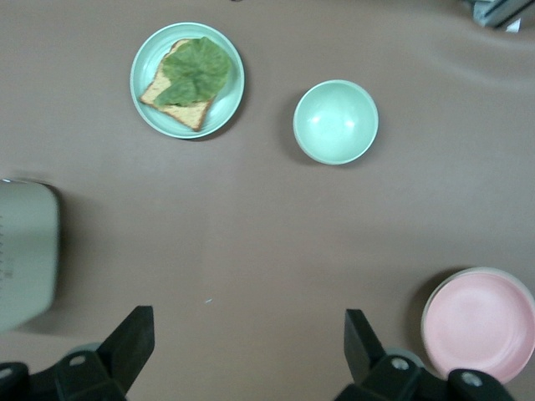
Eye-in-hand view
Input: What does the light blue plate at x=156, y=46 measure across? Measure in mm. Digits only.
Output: 202
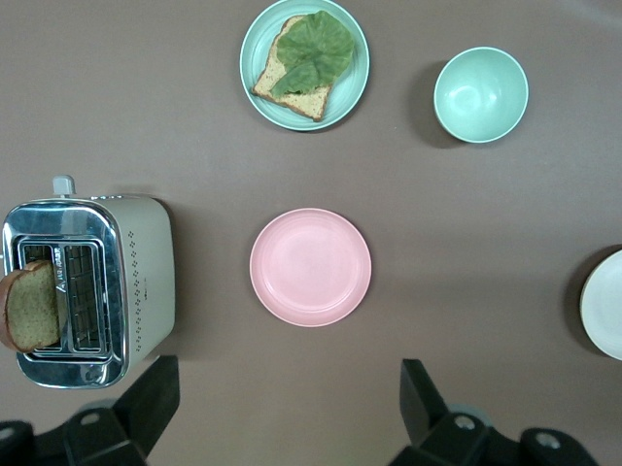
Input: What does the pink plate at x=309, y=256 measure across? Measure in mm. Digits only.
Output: 200
